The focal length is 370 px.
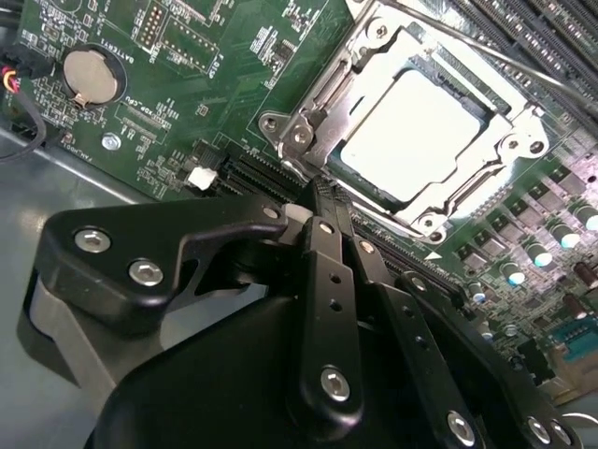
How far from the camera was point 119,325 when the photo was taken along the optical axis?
0.067m

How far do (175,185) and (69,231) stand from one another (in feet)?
0.336

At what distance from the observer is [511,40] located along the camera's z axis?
0.421ft

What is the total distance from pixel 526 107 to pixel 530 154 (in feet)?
0.069

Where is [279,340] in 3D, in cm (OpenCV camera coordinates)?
(-0.4, 2.4, 7.5)

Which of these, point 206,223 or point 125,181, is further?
point 125,181

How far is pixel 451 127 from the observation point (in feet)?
0.460

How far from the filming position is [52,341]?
74 mm

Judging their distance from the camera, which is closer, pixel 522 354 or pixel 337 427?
pixel 337 427

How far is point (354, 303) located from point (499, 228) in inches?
4.44

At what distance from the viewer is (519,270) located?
0.178m

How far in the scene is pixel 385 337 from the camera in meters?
0.087

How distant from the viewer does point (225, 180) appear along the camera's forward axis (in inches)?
6.28

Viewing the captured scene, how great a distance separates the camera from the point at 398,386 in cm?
7.5

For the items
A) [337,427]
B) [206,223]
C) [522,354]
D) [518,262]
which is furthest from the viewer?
[522,354]

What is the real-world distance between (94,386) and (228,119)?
11.2 centimetres

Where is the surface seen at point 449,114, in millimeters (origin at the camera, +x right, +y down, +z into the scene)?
(57, -40, 137)
